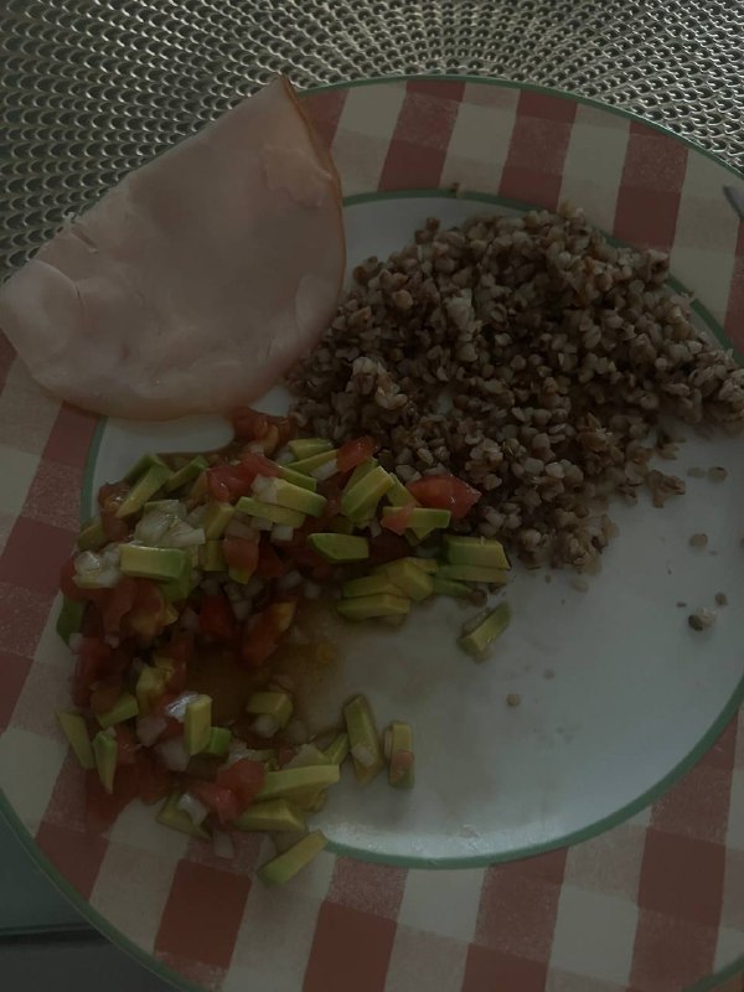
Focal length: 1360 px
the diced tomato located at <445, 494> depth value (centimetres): 41
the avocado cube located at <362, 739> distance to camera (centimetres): 40
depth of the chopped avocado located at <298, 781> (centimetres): 39
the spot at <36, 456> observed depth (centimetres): 42
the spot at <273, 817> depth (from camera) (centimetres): 38
